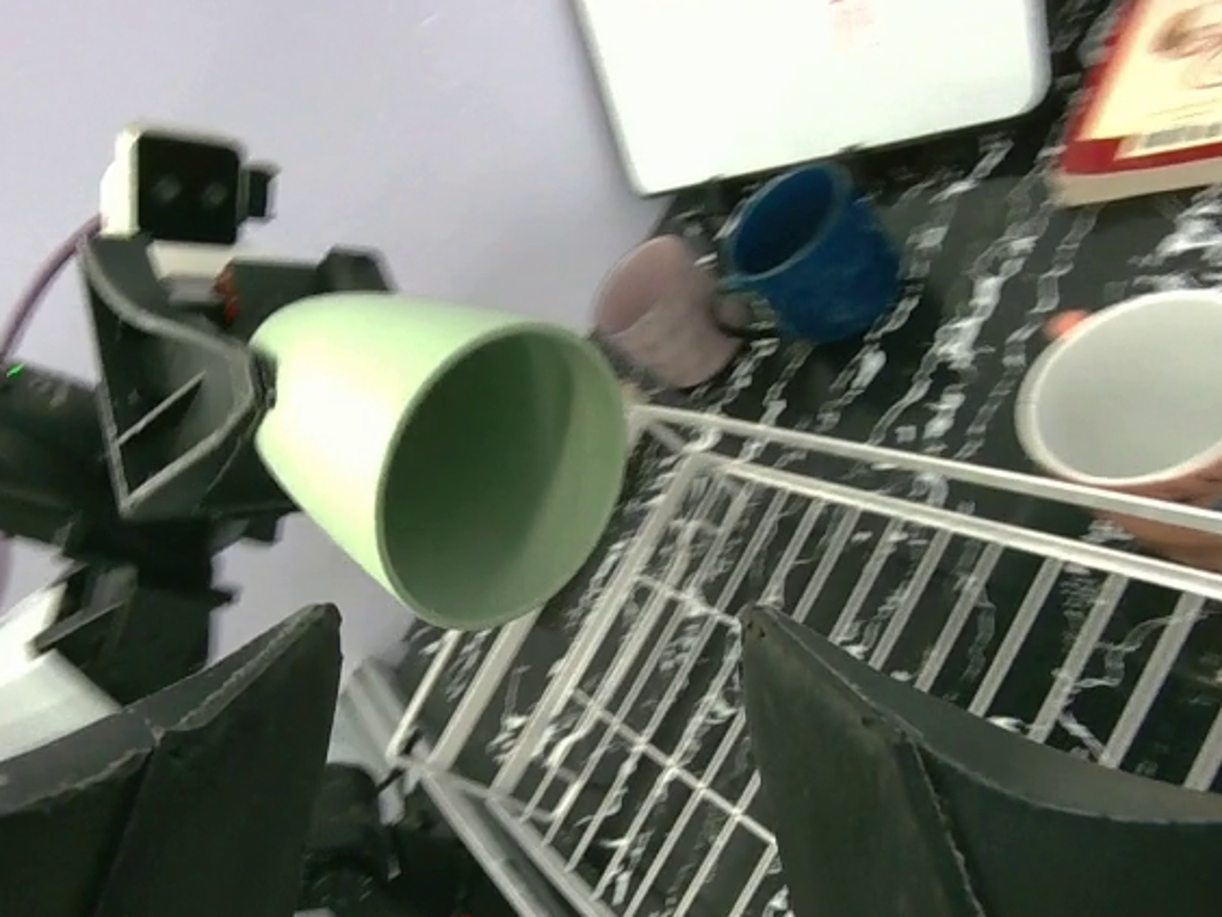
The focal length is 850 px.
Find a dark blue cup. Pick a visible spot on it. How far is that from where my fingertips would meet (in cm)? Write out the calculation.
Where the fingertips would meet: pixel (533, 623), depth ~ 14.9 cm
Dark blue cup: pixel (811, 252), depth ~ 51.1 cm
Ahead = object depth - fingertip depth = 51.1 - 14.9 = 36.2 cm
Right of the fingertips ~ 16.3 cm
Down from the fingertips ~ -17.6 cm
Distance = sqrt(ahead**2 + right**2 + down**2) = sqrt(36.2**2 + 16.3**2 + (-17.6)**2) = 43.4 cm
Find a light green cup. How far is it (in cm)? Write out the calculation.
Pixel: (445, 436)
Edge pixels: (259, 431), (615, 496)
Size in the image = sqrt((615 - 259)**2 + (496 - 431)**2) = 362 px
Physical size ~ 9.5 cm
Distance = focal length * physical size / size in the image = 850 * 9.5 / 362 = 22.3 cm
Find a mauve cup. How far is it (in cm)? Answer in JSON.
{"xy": [653, 313], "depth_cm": 60.3}
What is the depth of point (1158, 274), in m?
0.426
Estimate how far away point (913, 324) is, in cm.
53.1
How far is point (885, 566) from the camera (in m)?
0.465
